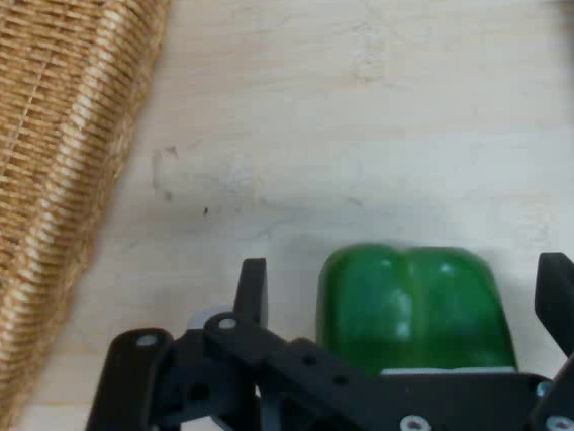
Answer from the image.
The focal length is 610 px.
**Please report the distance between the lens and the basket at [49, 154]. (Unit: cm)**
25.0

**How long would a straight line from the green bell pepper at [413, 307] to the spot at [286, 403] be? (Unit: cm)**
6.6

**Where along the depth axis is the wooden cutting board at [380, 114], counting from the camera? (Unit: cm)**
23.3

